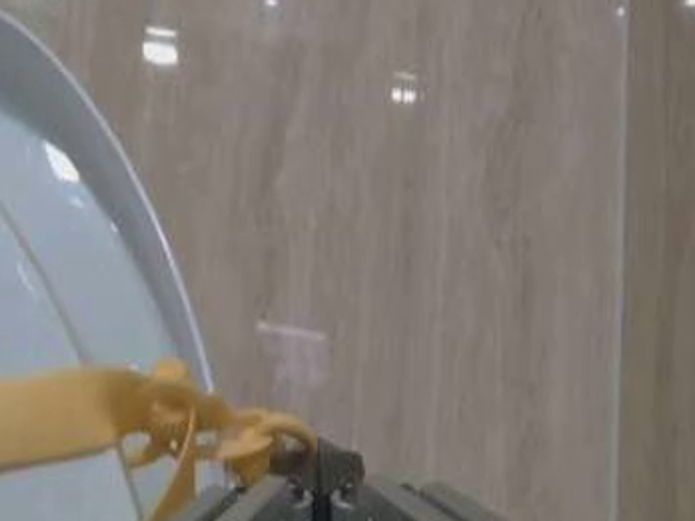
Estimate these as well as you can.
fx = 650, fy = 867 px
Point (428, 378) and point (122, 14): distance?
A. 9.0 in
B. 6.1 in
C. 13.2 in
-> C. 13.2 in
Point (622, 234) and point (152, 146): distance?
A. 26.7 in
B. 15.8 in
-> B. 15.8 in
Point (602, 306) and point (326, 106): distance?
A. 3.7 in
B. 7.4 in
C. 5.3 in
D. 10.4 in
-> D. 10.4 in
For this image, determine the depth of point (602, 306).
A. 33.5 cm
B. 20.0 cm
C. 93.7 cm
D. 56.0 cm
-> D. 56.0 cm
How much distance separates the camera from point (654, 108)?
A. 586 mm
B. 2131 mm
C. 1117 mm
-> A. 586 mm
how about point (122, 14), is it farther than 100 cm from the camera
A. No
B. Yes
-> A. No
